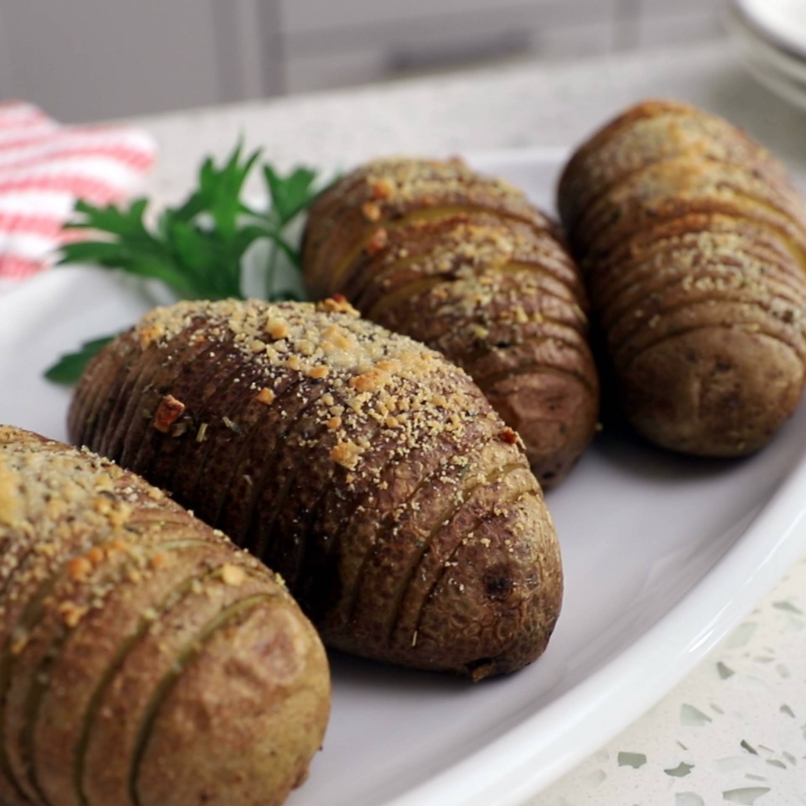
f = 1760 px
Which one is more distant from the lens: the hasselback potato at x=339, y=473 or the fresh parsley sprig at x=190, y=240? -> the fresh parsley sprig
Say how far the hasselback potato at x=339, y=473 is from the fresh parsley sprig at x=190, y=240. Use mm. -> 127 mm
